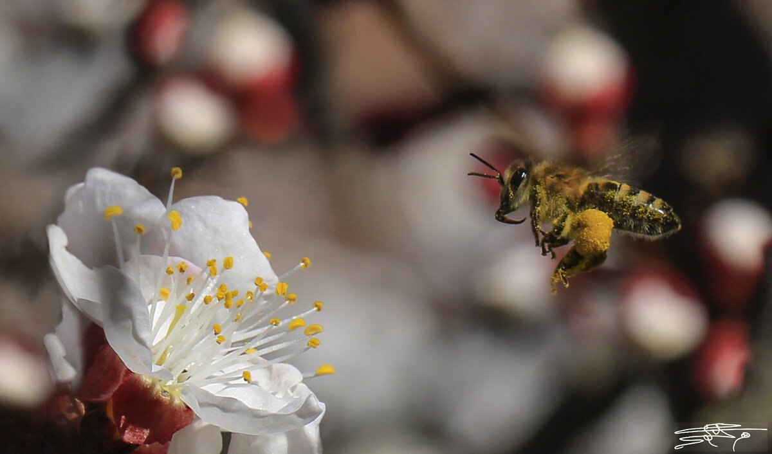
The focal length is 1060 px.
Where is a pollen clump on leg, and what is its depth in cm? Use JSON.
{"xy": [593, 233], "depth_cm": 7.6}
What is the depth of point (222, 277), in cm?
6.8
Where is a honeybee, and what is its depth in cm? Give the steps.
Location: (576, 211)
Edge pixels: (468, 174), (675, 231)
Size in pixels = √((675 - 468)² + (231 - 174)²) = 215 px
Real size ≈ 1.6 cm
Depth = focal length × real size / size in pixels = 1060 × 1.6 / 215 = 7.9 cm
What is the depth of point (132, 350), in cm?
6.0
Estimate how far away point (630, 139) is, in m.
0.083
